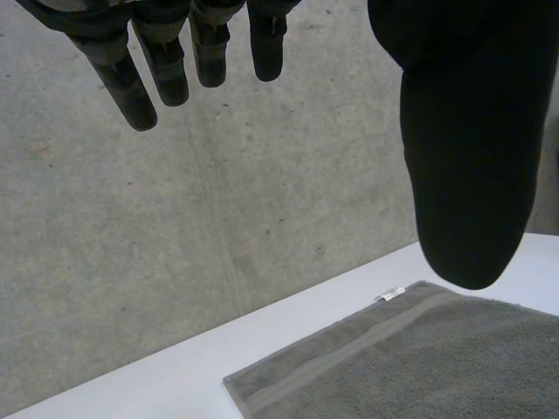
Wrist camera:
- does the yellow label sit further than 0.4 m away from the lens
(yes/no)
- I don't see a yellow label.
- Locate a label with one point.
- <390, 294>
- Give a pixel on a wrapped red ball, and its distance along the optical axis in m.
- I don't see a wrapped red ball.
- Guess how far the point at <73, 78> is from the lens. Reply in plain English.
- Its depth is about 0.568 m.
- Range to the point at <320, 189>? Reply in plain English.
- That's 0.782 m.
